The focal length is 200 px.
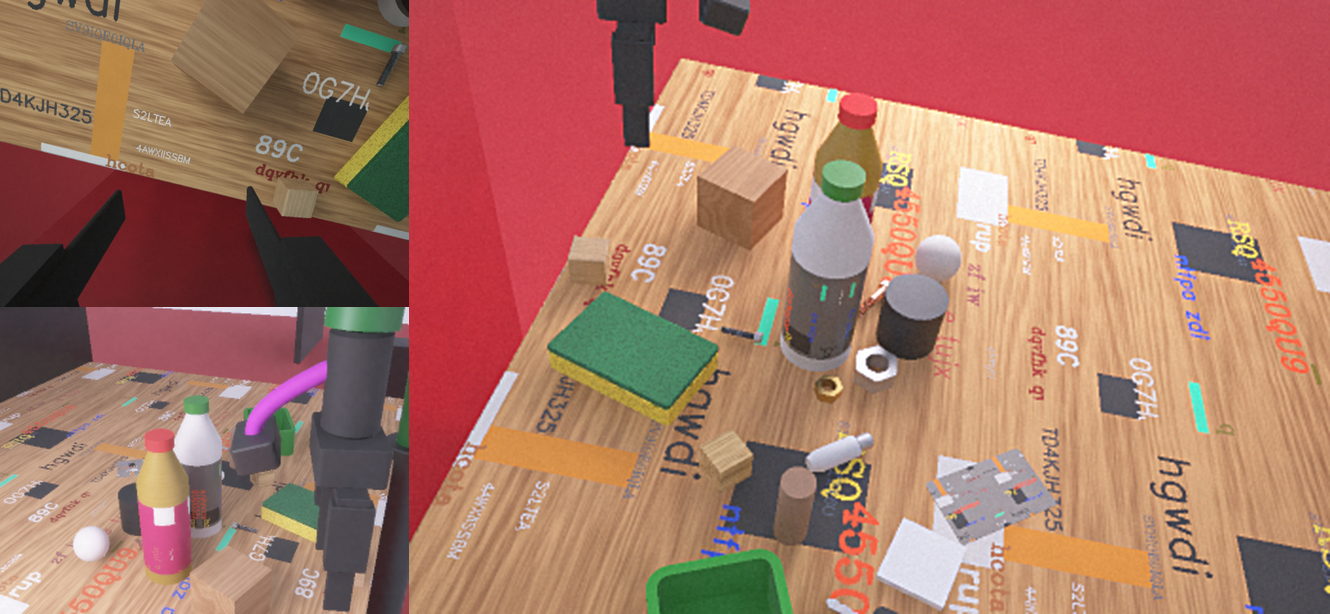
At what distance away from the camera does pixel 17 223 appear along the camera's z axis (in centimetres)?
99.8

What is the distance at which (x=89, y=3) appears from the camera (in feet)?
0.544

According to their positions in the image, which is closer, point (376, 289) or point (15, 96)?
point (15, 96)

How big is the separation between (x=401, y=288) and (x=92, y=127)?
2.847ft

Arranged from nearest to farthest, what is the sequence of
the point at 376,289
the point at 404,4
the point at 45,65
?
the point at 404,4, the point at 45,65, the point at 376,289

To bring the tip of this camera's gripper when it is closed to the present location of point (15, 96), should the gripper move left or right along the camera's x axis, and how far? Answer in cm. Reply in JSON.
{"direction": "left", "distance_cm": 16.6}

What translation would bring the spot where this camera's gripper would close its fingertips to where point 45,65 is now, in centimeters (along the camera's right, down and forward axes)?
(-13.1, -11.0, 5.8)

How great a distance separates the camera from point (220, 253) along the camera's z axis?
51.0cm

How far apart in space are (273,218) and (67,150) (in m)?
0.713

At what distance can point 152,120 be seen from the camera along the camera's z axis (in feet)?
0.637

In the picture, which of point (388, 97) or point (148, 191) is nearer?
point (388, 97)

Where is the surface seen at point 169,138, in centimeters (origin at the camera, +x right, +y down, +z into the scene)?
(-3.5, -1.5, 20.0)

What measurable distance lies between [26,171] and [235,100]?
3.789 feet

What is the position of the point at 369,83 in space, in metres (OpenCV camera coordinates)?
(0.153, -0.064, 0.185)

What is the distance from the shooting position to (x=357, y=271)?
0.583 meters

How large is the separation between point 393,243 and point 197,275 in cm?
118.7

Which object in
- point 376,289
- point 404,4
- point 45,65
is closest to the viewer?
point 404,4

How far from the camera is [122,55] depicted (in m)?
0.177

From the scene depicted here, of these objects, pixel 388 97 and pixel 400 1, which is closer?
pixel 400 1

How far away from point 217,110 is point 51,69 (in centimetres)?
15.5

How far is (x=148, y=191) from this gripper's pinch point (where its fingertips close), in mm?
603

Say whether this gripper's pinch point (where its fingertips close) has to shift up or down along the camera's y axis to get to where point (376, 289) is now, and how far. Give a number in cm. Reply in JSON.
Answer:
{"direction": "down", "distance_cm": 33.4}

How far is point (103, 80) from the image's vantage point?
18.3 centimetres

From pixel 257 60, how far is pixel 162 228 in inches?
20.02

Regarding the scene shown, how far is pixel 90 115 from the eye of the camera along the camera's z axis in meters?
0.193

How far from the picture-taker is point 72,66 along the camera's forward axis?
180 millimetres

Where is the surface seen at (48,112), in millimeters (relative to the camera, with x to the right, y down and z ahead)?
(-150, -40, 192)
